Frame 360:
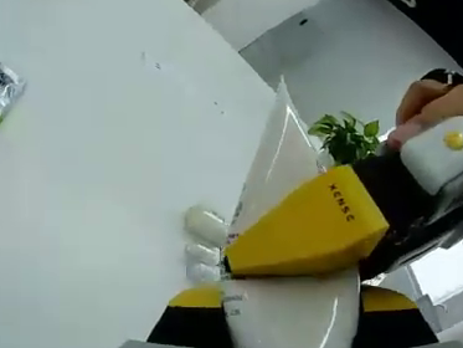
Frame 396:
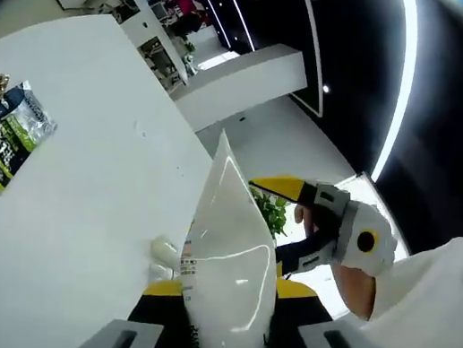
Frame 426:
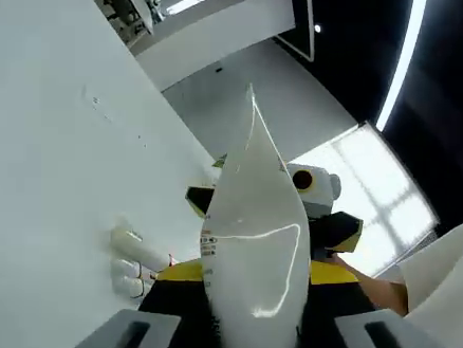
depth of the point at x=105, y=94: 0.517 meters
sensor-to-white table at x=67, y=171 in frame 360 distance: 0.254 meters
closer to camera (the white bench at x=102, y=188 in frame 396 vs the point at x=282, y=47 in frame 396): The white bench at x=102, y=188 in frame 396
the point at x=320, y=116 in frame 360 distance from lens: 2.701 meters
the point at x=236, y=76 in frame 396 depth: 2.488 meters
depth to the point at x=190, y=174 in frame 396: 0.793 meters
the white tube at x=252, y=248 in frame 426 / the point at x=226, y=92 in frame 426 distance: 3.443 meters
